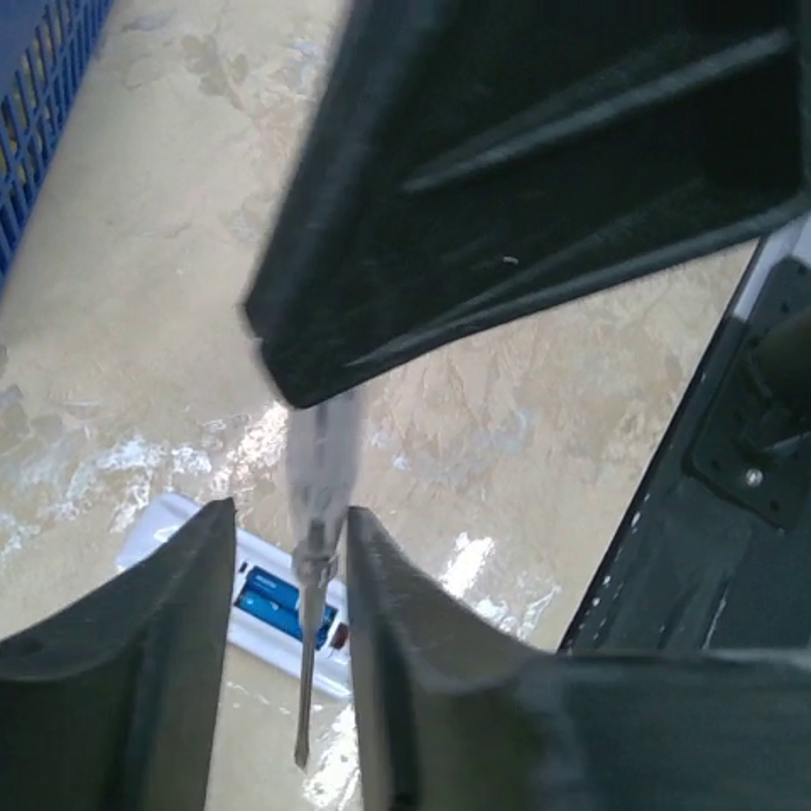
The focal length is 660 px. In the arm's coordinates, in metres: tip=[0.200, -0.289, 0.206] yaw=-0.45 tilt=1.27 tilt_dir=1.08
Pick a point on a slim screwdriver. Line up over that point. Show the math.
Slim screwdriver: at (316, 482)
Spot straight below the gripper: (288, 519)
Offset right in the picture: about 0.002 m
Offset up in the picture: about 0.000 m
Picture right, in the arm's axes = (cos(yaw), sin(yaw)) = (cos(-0.45), sin(-0.45)) = (0.900, -0.435)
Picture up, in the arm's axes = (-sin(yaw), cos(yaw)) = (0.435, 0.900)
Move = offset right * picture right + offset up * picture up = 0.002 * (0.900, -0.435) + 0.000 * (0.435, 0.900) = (0.002, -0.001) m
New position = tip + move = (0.200, -0.289) + (0.002, -0.001) = (0.202, -0.290) m
Length of the move = sqrt(0.002^2 + (-0.001)^2) = 0.002 m
Lined up already (within 0.02 m)? 0.002 < 0.02, so yes
